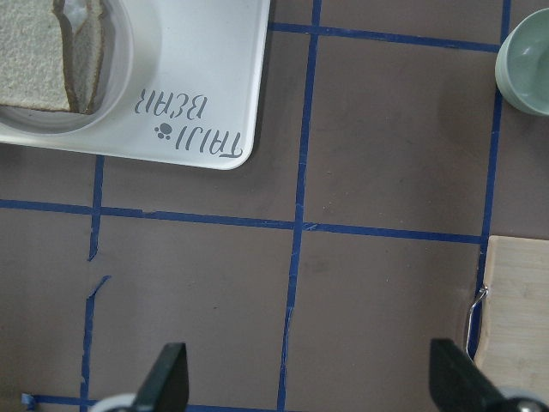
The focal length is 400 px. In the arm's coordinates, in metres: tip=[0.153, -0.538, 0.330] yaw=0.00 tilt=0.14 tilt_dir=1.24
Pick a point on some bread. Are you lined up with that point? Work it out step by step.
Bread: pixel (50, 38)
Going straight down, the gripper lands at: (275, 257)
Error right in the image ≈ -0.230 m
Error up in the image ≈ 0.240 m
Image right, in the arm's axes = (cos(yaw), sin(yaw)) = (cos(0.00), sin(0.00)) = (1.000, 0.000)
Image up, in the arm's axes = (-sin(yaw), cos(yaw)) = (0.000, 1.000)
Move = error right × image right + error up × image up = -0.230 × (1.000, 0.000) + 0.240 × (0.000, 1.000) = (-0.230, 0.240) m
Goal = tip + move = (0.153, -0.538) + (-0.230, 0.240) = (-0.077, -0.298) m
Distance to move = √((-0.230)² + 0.240²) = 0.332 m
Lined up (within 0.02 m)? 0.332 ≥ 0.02, so no
